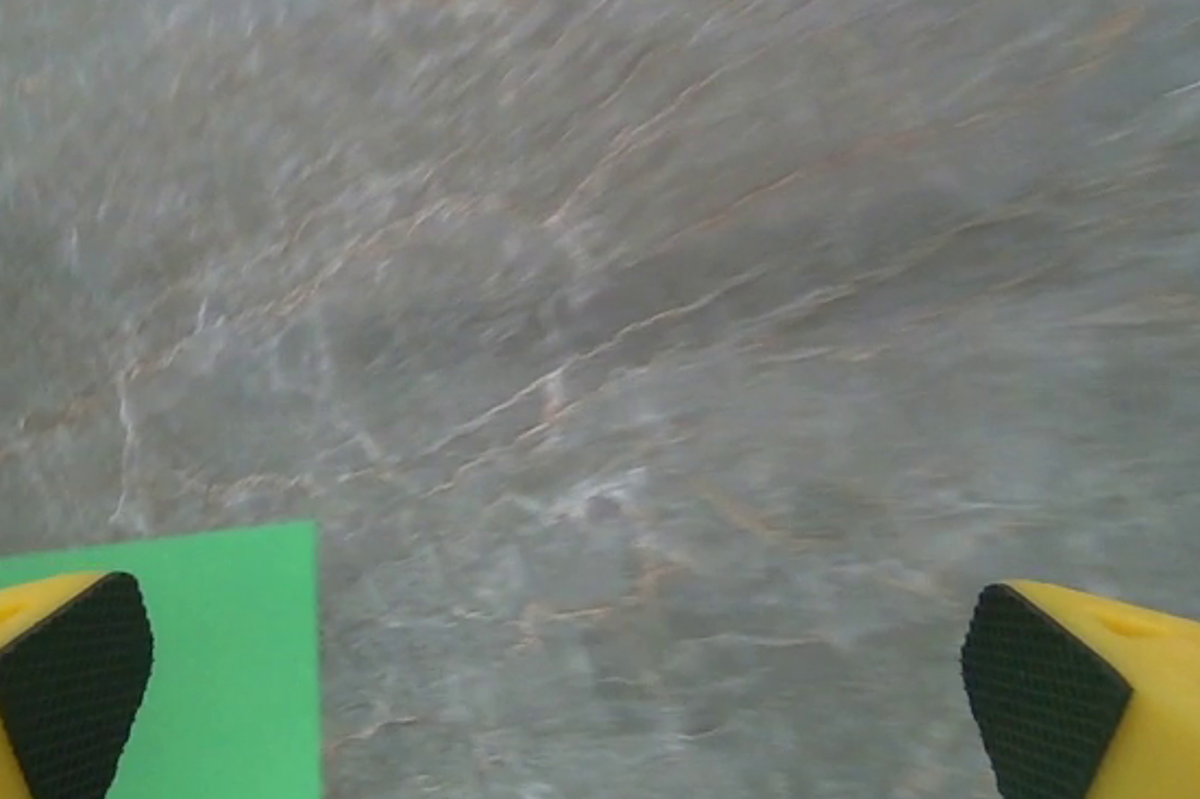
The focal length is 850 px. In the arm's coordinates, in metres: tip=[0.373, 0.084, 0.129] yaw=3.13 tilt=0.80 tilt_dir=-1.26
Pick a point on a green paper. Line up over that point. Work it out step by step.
Green paper: at (223, 752)
Going straight down, the gripper lands at: (712, 585)
Gap right in the image ≈ -0.130 m
Gap up in the image ≈ -0.043 m
Image right, in the arm's axes = (cos(yaw), sin(yaw)) = (cos(3.13), sin(3.13)) = (-1.000, 0.012)
Image up, in the arm's axes = (-sin(yaw), cos(yaw)) = (-0.012, -1.000)
Move = gap right × image right + gap up × image up = -0.130 × (-1.000, 0.012) + (-0.043) × (-0.012, -1.000) = (0.131, 0.041) m
Target = tip + move = (0.373, 0.084) + (0.131, 0.041) = (0.504, 0.125) m
Distance to move = √(0.131² + 0.041²) = 0.137 m
Lined up already (within 0.02 m)? 0.137 ≥ 0.02, so no
